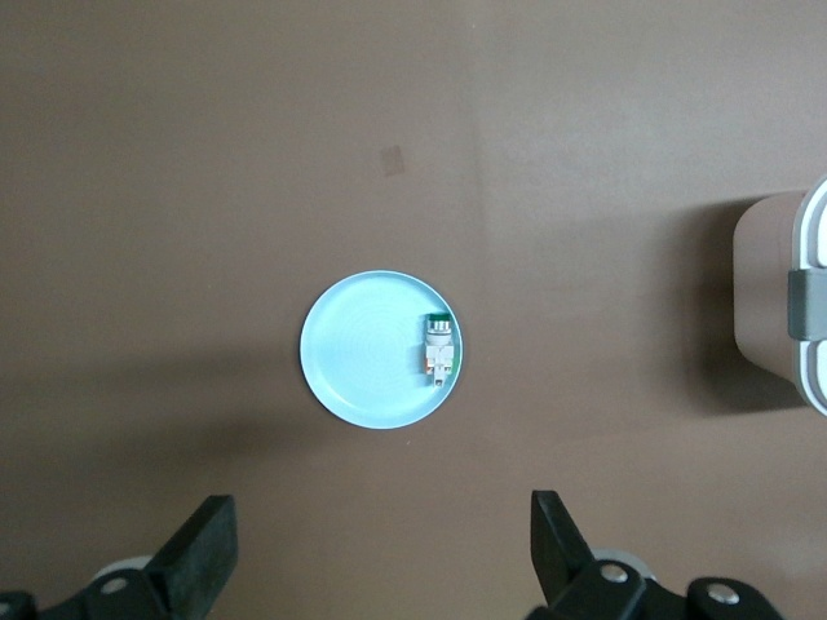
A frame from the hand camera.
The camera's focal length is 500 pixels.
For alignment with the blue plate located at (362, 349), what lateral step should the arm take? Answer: 5.5 centimeters to the left
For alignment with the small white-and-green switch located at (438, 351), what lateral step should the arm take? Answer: 3.3 centimeters to the right
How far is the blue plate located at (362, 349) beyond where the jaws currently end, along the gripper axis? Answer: ~42.1 centimeters
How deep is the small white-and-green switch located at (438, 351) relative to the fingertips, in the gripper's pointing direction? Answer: ~38.9 centimeters
